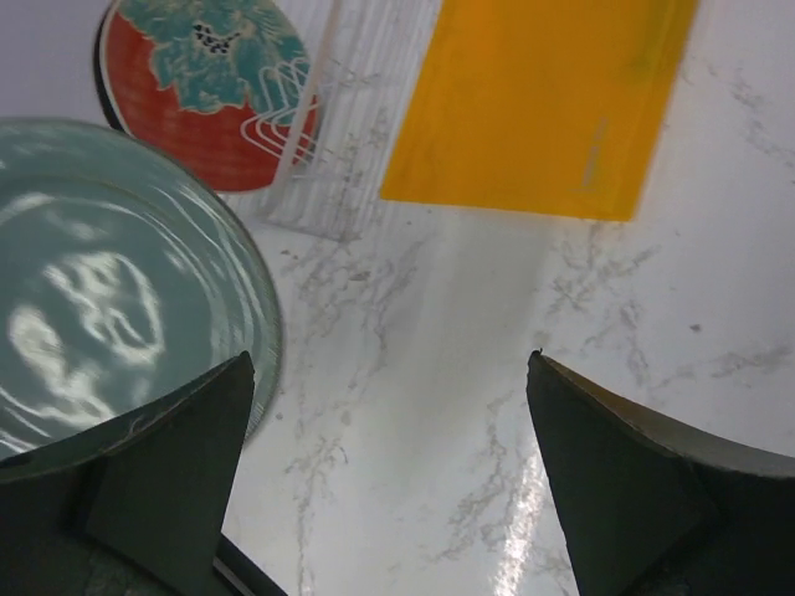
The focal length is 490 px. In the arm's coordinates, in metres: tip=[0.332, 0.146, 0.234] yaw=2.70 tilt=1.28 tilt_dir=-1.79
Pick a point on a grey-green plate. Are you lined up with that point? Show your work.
Grey-green plate: at (137, 284)
Going straight down, the gripper lands at: (592, 421)
Error right in the picture ≈ -0.163 m
Error up in the picture ≈ 0.064 m
Picture right, in the arm's axes = (cos(yaw), sin(yaw)) = (cos(2.70), sin(2.70)) = (-0.904, 0.427)
Picture up, in the arm's axes = (-sin(yaw), cos(yaw)) = (-0.427, -0.904)
Move = error right · picture right + error up · picture up = -0.163 · (-0.904, 0.427) + 0.064 · (-0.427, -0.904) = (0.120, -0.127) m
New position = tip + move = (0.332, 0.146) + (0.120, -0.127) = (0.452, 0.019) m
Length of the move = √(0.120² + (-0.127)²) = 0.175 m
Lined up (within 0.02 m)? 0.175 ≥ 0.02, so no
